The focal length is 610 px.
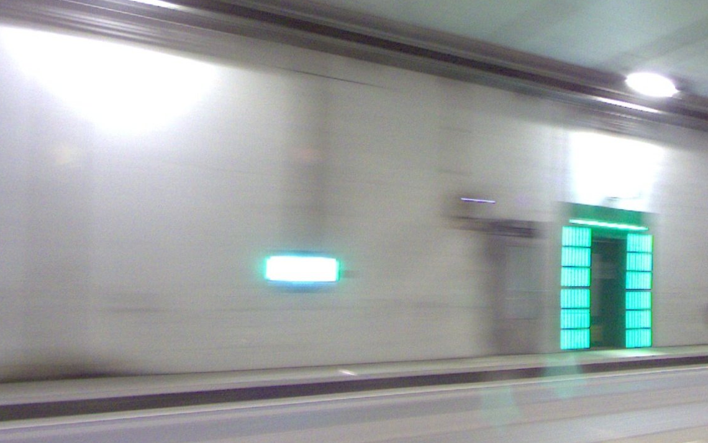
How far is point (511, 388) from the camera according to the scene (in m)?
7.64

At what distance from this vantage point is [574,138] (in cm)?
1083

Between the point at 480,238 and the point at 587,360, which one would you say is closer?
the point at 587,360

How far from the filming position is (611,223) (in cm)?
1100

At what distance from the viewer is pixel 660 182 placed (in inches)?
457

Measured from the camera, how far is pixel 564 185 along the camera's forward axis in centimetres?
1070

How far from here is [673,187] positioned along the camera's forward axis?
11.8 meters

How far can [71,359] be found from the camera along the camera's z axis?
773 cm

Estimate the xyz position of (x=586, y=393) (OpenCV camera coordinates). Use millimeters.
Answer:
(2916, 2072, 7229)

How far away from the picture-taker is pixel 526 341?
1007 centimetres

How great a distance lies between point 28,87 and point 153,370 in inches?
137

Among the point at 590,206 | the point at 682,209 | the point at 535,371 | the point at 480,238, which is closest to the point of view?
the point at 535,371

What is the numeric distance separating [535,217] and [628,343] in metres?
3.16

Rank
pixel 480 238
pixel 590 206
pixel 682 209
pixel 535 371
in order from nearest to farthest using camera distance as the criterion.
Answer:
1. pixel 535 371
2. pixel 480 238
3. pixel 590 206
4. pixel 682 209

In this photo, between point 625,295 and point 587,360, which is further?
point 625,295

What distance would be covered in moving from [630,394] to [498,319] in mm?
2993

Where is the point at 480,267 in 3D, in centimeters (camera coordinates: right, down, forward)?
(209, 72, 990)

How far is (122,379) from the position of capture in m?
7.77

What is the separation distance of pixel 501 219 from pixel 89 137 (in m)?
5.89

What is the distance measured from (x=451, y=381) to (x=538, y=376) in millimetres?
1433

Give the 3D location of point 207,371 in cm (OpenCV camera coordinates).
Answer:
(-188, 189, 826)

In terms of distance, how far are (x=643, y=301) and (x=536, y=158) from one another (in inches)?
143

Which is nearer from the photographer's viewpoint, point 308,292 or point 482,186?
point 308,292
